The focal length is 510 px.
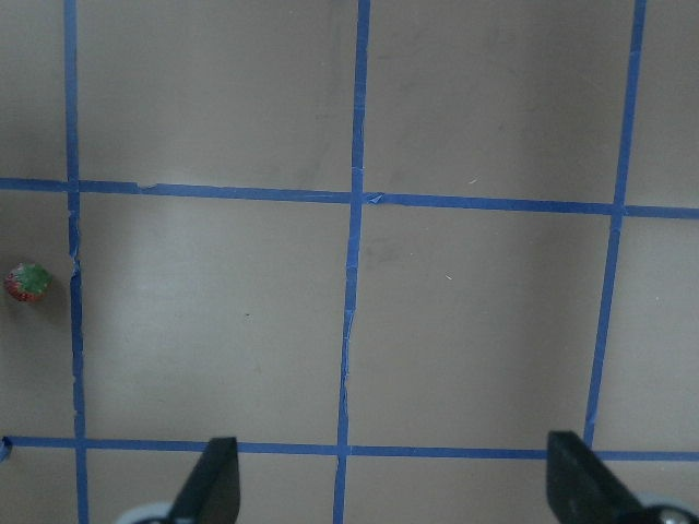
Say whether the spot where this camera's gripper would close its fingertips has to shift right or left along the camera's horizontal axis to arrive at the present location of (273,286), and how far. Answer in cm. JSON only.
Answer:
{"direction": "left", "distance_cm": 8.1}

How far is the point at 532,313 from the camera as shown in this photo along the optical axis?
465 millimetres

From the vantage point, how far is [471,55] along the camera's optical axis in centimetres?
42.7

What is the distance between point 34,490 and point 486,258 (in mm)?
473

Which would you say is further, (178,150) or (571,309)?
(571,309)

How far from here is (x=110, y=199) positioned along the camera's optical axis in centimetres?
43.4

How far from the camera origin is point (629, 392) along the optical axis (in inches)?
18.95

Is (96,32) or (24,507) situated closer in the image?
(96,32)

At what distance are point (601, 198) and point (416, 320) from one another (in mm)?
197

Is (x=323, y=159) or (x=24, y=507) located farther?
(x=24, y=507)

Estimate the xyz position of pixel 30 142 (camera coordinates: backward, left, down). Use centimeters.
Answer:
(-42.4, 27.0, -10.2)

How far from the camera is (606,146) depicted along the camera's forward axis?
17.46 inches

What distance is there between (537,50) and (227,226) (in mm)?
304

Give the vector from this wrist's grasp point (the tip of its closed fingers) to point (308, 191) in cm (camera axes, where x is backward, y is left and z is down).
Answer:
(-27.9, 4.9, -12.0)

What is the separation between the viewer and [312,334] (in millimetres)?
460

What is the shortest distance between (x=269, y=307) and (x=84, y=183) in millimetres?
189

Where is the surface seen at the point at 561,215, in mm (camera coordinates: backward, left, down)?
(-452, -188, -43)

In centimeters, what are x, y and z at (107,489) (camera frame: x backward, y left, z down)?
(-47.7, 23.0, 21.3)

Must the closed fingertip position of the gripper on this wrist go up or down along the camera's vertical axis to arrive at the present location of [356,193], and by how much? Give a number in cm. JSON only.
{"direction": "up", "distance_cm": 11.9}

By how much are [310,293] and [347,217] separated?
75 mm

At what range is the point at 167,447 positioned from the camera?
0.472 metres

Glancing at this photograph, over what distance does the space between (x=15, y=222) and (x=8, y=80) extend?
117 mm

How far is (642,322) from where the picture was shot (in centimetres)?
47.1

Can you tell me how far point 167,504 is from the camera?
0.482 metres

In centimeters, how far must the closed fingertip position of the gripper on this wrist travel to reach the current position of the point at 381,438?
33.7
